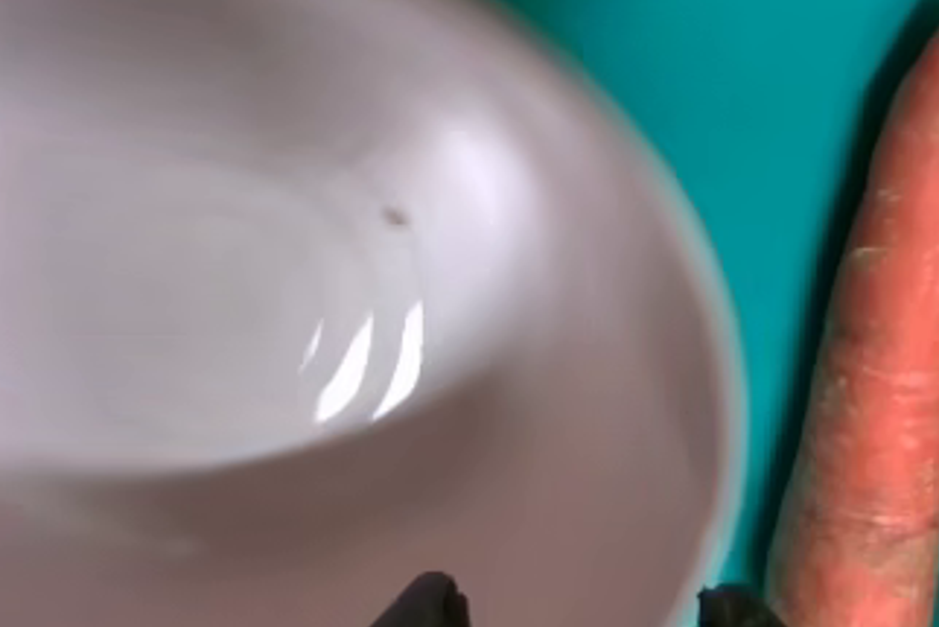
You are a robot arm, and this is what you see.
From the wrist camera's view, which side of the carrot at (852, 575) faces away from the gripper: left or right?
right

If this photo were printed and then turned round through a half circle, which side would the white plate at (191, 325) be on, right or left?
right

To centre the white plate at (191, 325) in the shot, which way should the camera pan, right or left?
left

